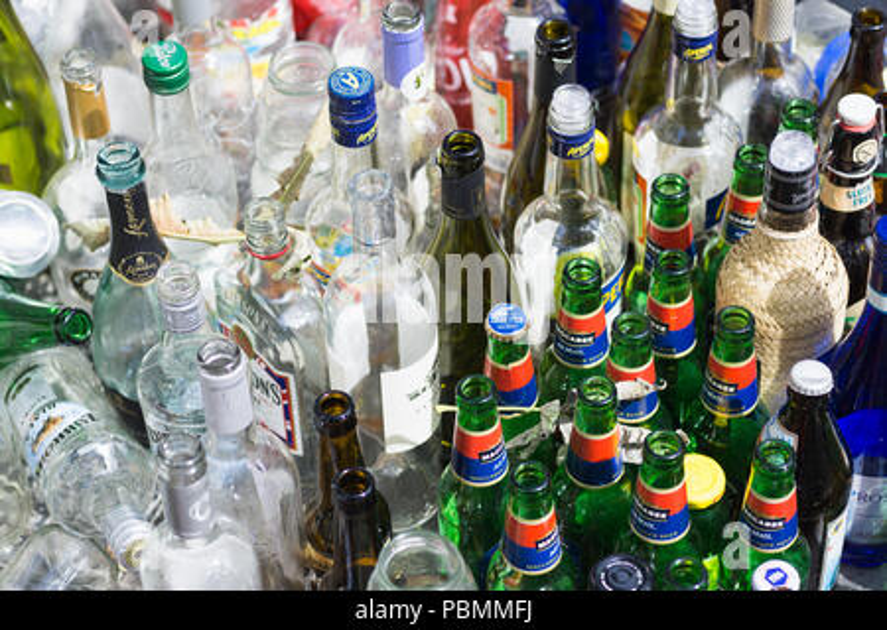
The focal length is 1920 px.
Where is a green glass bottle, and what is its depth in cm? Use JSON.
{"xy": [464, 268], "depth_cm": 141.1}
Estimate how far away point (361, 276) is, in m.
1.325
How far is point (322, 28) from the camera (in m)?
1.752
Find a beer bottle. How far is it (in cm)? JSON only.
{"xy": [817, 467], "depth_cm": 130.9}
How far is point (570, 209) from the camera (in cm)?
140.4
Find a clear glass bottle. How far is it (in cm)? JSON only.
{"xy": [387, 355], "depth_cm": 135.3}
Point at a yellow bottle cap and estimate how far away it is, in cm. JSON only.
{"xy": [702, 481], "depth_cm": 127.1}
